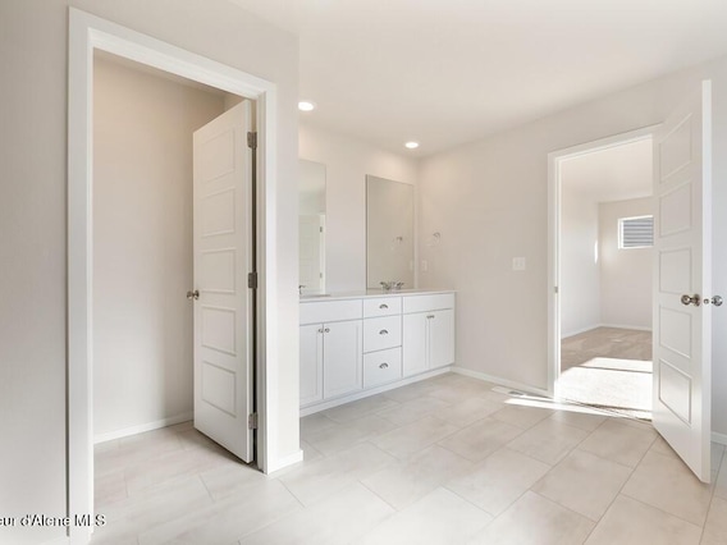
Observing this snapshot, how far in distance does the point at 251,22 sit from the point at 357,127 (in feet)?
5.38

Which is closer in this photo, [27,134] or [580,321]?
[27,134]

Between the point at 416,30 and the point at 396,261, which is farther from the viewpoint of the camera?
the point at 396,261

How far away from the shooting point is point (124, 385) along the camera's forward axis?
2.53m

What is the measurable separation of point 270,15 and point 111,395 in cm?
258

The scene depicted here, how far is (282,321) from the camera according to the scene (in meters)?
2.05

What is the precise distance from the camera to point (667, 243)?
215cm

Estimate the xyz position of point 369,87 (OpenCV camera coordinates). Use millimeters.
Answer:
(50, -1411, 2698)

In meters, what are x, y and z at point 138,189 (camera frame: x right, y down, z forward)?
(-1.59, -0.59, 2.60)

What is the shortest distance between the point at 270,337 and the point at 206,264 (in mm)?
807

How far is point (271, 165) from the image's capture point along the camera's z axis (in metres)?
2.00

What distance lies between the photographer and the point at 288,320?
6.82ft

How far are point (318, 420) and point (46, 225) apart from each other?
205 centimetres

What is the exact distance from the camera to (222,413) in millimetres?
2269

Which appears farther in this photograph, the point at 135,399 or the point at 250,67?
the point at 135,399

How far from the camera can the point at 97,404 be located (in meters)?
2.43

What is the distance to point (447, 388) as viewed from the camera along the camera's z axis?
11.1 feet

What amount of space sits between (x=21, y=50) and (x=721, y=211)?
3677mm

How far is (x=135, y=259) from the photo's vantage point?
8.45ft

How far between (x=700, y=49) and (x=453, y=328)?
9.57 ft

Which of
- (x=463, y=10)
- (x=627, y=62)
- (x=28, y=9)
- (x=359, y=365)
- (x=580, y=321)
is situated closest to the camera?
(x=28, y=9)

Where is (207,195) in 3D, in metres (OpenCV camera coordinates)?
(-1.03, -0.52, 2.41)

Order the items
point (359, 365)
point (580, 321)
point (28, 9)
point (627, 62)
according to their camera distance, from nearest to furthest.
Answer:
point (28, 9) < point (627, 62) < point (359, 365) < point (580, 321)
